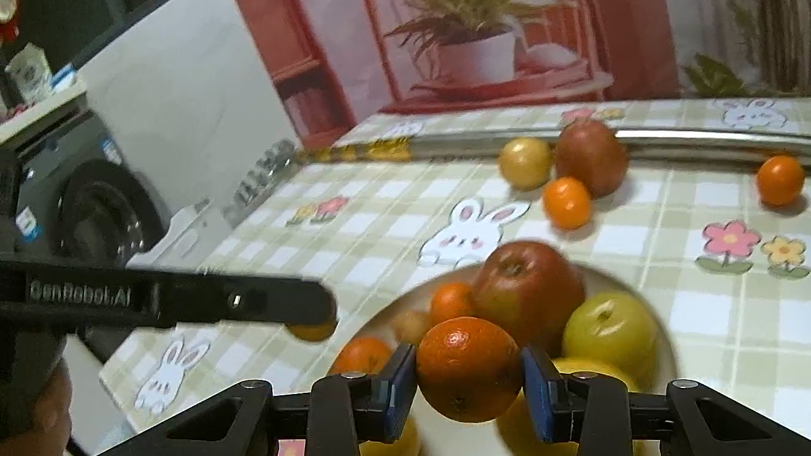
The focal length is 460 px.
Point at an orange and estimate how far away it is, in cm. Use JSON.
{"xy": [469, 368], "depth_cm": 11.7}
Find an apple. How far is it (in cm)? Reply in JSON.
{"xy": [527, 288], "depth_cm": 22.8}
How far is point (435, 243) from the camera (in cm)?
38.9
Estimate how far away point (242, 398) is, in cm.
8.0
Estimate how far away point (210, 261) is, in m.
0.519
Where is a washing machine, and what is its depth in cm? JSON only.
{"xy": [98, 212], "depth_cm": 119.9}
